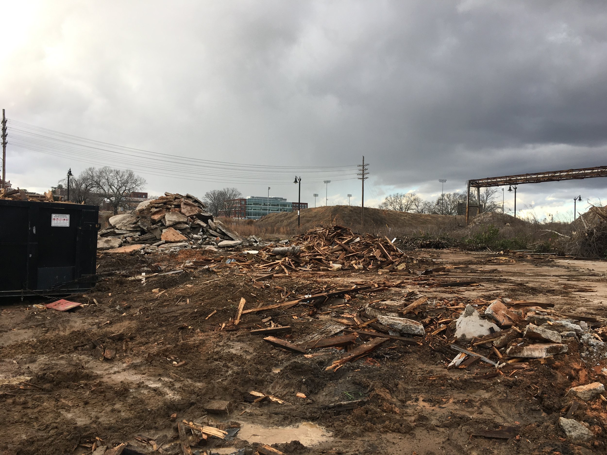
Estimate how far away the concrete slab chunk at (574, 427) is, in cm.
289.3
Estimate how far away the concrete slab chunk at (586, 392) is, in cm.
328.5
